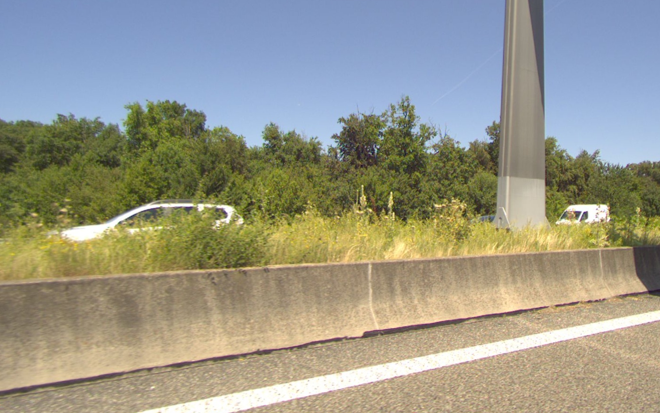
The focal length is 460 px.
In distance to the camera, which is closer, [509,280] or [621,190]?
[509,280]

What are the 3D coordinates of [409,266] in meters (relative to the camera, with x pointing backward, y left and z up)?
(-5.55, -0.97, -0.70)

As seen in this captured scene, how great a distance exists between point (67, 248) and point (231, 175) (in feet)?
141

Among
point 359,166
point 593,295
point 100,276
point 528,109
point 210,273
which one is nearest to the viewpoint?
point 100,276

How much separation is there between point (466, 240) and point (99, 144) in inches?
2546

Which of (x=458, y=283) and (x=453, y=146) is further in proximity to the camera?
(x=453, y=146)

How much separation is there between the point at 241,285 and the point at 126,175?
146ft

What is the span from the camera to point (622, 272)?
763 centimetres

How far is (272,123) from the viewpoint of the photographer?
61466 mm

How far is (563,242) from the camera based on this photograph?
739cm

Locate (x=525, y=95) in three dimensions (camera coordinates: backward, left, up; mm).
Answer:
(-9235, -4031, 2210)

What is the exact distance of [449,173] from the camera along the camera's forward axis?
2128 inches

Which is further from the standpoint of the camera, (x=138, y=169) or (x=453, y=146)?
(x=453, y=146)

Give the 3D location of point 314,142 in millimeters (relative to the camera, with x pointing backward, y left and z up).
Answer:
(-57472, 1793, 7644)

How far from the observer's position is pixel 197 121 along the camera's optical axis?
248ft

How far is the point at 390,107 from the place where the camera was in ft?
201

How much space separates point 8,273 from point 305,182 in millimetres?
45511

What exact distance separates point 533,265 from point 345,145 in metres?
57.0

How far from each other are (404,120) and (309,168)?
1575 centimetres

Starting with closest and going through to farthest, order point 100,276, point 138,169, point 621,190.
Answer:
point 100,276 → point 138,169 → point 621,190

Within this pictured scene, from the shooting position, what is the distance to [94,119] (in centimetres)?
6923

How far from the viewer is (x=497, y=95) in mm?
9138

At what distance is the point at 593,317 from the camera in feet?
19.1
